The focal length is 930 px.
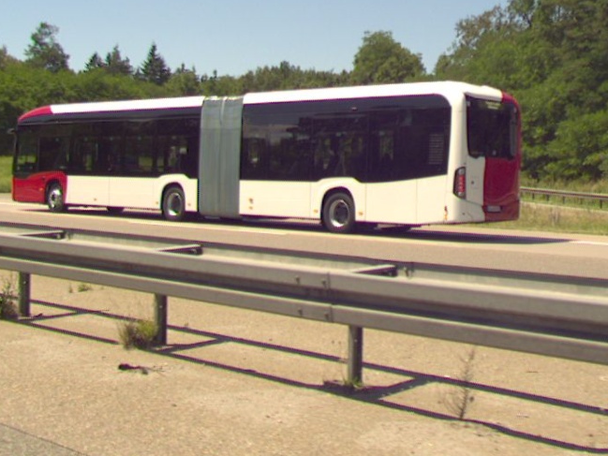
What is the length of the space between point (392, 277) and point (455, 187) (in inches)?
282

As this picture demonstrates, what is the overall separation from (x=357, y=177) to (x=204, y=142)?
279 inches

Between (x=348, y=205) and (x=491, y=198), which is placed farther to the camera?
(x=348, y=205)

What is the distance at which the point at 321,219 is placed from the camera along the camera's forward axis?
71.7 ft

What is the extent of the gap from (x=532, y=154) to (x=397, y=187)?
338 cm

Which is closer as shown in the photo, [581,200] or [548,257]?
[548,257]

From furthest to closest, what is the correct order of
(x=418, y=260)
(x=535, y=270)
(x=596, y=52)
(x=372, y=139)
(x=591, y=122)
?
(x=596, y=52) → (x=372, y=139) → (x=591, y=122) → (x=418, y=260) → (x=535, y=270)

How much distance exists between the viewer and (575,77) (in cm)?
7159

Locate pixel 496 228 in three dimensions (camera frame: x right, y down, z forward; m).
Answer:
(3.87, 0.00, 18.61)

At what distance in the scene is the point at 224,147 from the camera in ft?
83.7

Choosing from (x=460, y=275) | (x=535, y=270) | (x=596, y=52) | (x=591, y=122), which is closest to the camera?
(x=460, y=275)

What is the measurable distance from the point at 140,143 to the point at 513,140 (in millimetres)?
14186

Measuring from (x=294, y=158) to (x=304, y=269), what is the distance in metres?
9.37

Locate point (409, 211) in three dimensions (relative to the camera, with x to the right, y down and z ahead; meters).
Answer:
(2.34, -0.36, 20.41)

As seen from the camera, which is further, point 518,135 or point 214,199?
point 214,199

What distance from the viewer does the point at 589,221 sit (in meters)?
19.4

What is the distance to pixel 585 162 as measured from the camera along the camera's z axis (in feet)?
64.2

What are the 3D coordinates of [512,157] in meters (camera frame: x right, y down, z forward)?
(4.17, -1.36, 18.33)

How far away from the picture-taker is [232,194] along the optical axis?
23884mm

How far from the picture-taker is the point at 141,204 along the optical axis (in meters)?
26.5

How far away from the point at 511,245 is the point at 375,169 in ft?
11.5

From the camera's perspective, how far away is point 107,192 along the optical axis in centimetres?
2763

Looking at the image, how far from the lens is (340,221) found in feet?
70.3
